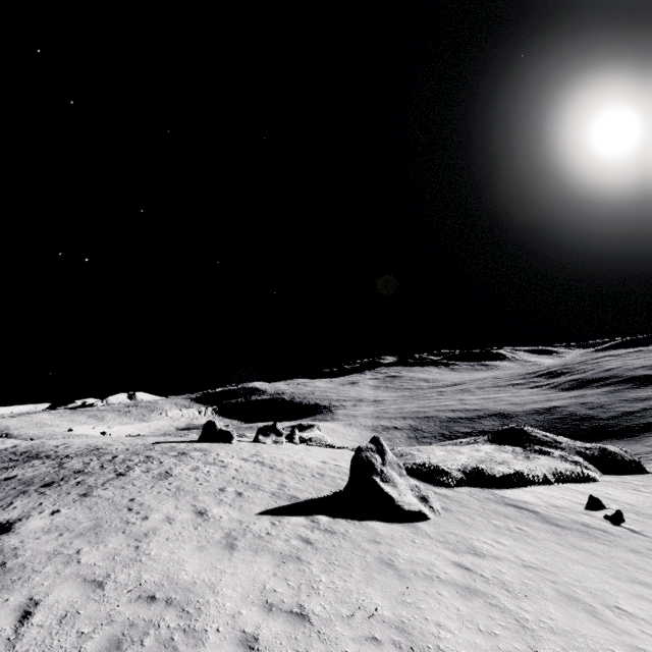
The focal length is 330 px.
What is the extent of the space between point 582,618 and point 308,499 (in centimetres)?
862

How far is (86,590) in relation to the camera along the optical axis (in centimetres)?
638

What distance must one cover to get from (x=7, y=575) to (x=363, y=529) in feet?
28.7

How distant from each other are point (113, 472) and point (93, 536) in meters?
8.49

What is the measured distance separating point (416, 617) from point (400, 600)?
1.80 feet

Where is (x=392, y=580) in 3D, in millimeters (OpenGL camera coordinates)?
(1538, -5860, -7516)

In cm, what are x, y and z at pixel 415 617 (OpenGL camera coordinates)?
(171, -559, -624)

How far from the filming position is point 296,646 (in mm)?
5246

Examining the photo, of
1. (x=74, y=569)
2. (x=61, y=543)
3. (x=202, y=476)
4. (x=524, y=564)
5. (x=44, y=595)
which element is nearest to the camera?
(x=44, y=595)

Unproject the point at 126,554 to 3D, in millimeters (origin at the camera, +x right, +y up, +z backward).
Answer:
(-4749, -5454, -7773)

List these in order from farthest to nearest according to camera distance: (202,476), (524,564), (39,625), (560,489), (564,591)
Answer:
1. (560,489)
2. (202,476)
3. (524,564)
4. (564,591)
5. (39,625)

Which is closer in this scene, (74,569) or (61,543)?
(74,569)

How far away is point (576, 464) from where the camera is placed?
25.5 metres

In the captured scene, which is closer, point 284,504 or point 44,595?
point 44,595

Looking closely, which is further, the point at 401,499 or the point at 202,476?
the point at 202,476

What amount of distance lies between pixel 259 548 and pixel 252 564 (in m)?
0.86

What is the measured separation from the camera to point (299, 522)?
10.5 metres

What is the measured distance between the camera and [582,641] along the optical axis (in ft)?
19.8

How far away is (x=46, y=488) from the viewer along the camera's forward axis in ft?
45.0

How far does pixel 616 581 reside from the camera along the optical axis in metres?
8.62

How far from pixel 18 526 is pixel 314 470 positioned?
12.4 m

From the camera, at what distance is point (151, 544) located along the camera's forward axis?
8305 millimetres

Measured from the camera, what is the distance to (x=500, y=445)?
30.1 meters
